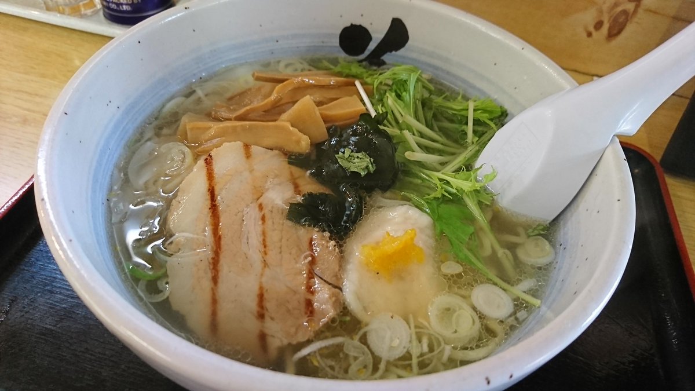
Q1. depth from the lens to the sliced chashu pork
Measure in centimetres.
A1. 23.6 centimeters.

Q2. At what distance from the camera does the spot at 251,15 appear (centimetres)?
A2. 29.3 centimeters.

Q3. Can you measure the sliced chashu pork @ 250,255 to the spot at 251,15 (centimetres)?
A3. 11.7 centimeters.

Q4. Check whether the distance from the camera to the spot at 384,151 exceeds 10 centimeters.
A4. Yes.

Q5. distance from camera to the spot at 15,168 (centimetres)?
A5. 27.7 centimeters.

